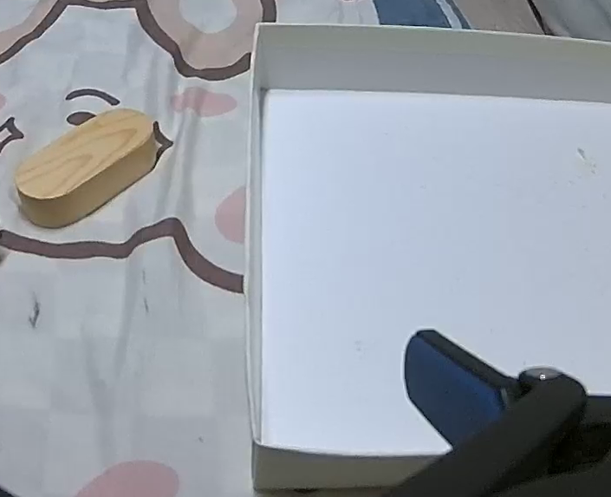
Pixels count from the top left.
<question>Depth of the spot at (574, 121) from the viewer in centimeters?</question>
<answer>I'd say 42.1cm.</answer>
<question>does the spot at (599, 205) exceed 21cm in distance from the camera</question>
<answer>Yes</answer>
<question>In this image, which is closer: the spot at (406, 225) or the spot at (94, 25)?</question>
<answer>the spot at (406, 225)</answer>
